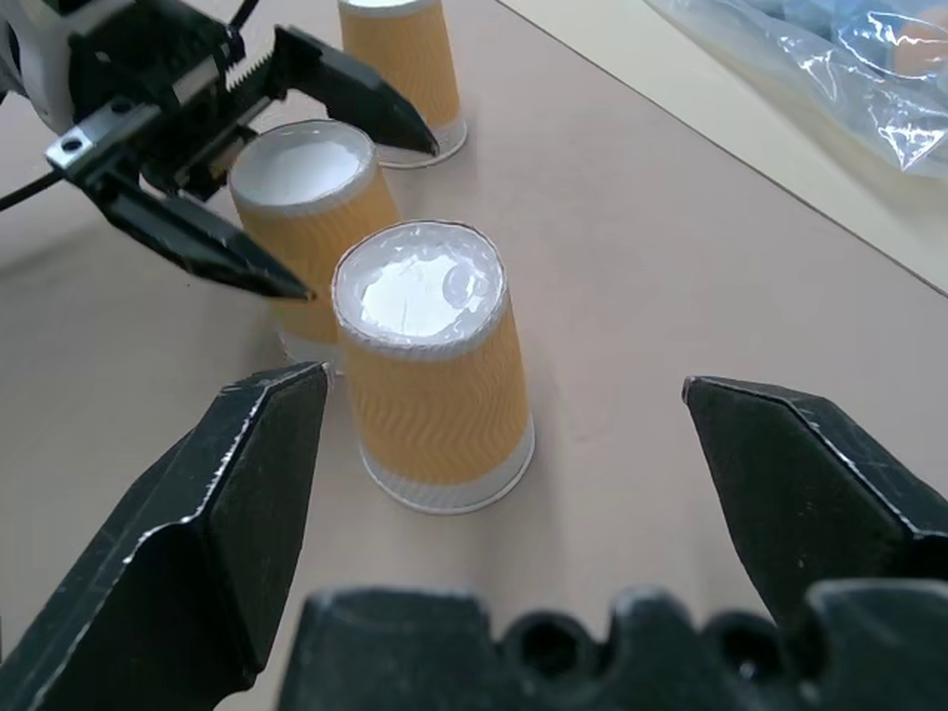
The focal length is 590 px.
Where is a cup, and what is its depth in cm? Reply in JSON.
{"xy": [436, 384], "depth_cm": 17.7}
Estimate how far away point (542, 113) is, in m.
0.389
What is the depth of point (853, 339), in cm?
26.1
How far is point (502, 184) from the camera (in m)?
0.342
